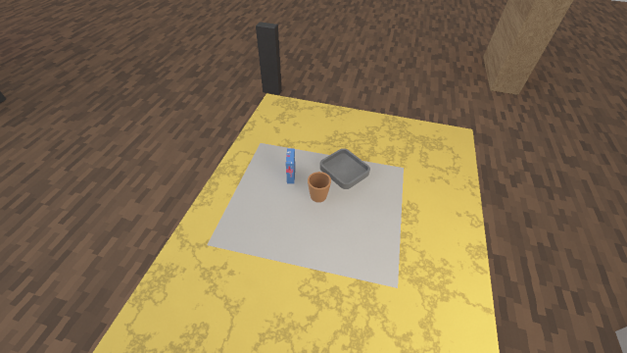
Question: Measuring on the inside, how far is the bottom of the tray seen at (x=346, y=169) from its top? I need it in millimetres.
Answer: About 11 millimetres.

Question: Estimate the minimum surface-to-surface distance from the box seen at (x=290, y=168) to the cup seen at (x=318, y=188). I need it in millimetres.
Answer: About 37 millimetres.

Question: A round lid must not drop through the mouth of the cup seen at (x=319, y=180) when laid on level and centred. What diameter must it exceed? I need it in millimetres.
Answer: About 40 millimetres.

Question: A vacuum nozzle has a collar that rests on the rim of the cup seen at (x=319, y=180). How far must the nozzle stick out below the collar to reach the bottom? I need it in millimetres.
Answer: About 41 millimetres.

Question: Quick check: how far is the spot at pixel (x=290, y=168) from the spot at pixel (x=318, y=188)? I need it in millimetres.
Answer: About 77 millimetres.

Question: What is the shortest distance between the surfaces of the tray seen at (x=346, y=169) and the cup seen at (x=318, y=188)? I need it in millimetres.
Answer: About 32 millimetres.

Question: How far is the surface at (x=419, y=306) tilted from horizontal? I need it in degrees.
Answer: About 0°.

